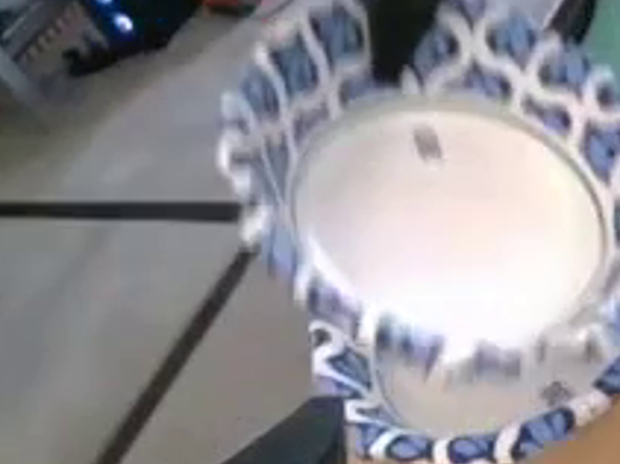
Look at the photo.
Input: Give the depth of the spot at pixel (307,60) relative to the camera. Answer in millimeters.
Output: 392 millimeters
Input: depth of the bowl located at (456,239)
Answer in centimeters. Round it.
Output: 40 centimeters
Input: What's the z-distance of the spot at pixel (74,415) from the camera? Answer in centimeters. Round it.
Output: 233 centimeters
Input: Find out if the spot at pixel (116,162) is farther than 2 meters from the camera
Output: yes
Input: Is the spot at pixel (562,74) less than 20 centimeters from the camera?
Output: no
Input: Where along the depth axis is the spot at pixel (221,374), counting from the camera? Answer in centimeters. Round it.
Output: 214 centimeters
